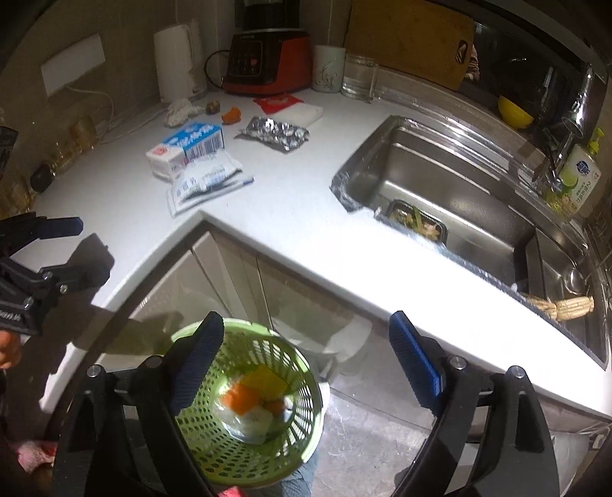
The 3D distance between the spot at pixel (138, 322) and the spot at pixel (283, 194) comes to 24.6 centimetres.
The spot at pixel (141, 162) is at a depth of 32.0 centimetres.
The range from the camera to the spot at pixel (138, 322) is 23.7 centimetres.
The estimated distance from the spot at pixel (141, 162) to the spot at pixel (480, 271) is 53.4 centimetres.
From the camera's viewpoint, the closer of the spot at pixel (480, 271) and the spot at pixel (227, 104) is the spot at pixel (480, 271).
